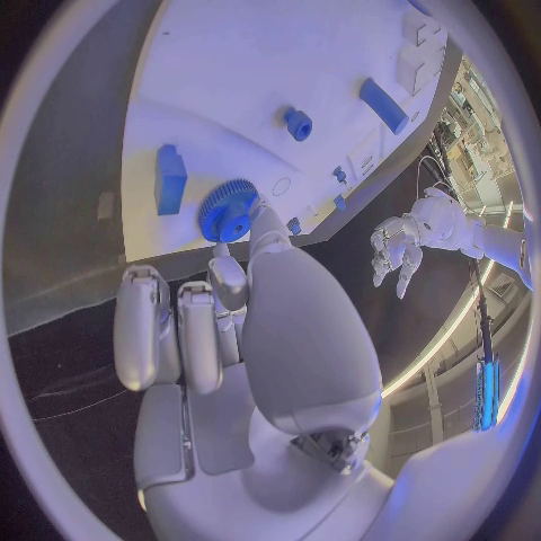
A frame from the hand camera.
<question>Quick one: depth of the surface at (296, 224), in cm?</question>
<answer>24.7 centimetres</answer>
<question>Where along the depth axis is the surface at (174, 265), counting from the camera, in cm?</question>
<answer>16.4 centimetres</answer>
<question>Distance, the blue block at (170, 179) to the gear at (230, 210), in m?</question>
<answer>0.065 metres</answer>
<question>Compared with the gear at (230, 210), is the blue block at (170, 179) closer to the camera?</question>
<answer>Yes</answer>
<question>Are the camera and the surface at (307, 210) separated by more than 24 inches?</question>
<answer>No</answer>
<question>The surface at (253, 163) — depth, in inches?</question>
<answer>4.3 inches</answer>
